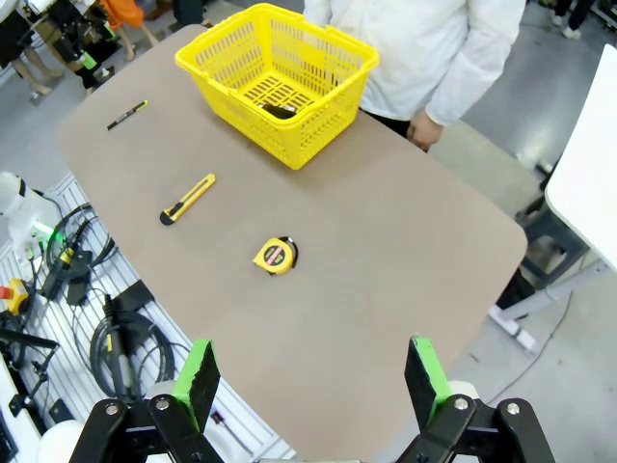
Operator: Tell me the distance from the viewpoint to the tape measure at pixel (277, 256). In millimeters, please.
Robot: approx. 611 mm
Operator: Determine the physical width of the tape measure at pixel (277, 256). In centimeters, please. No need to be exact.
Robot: approx. 7 cm
